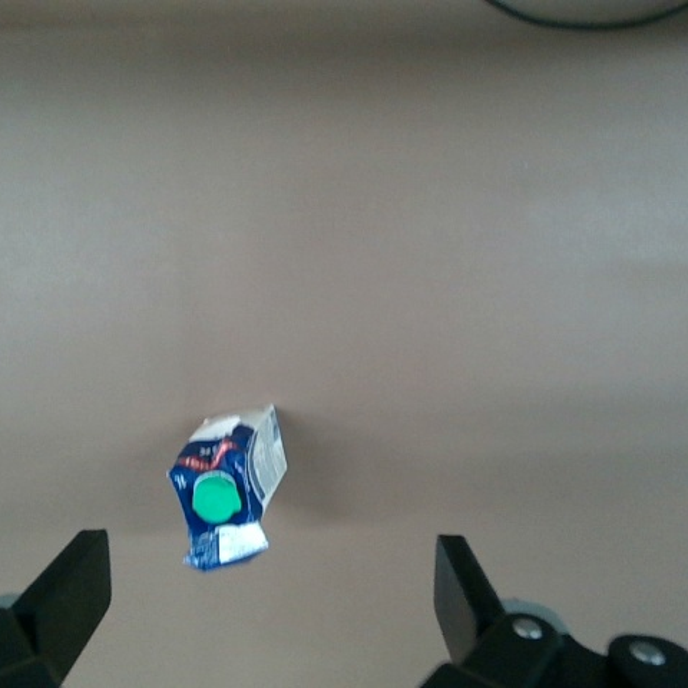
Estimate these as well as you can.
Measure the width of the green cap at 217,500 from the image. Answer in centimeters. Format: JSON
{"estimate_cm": 3.5}
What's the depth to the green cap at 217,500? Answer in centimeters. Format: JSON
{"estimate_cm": 40.4}
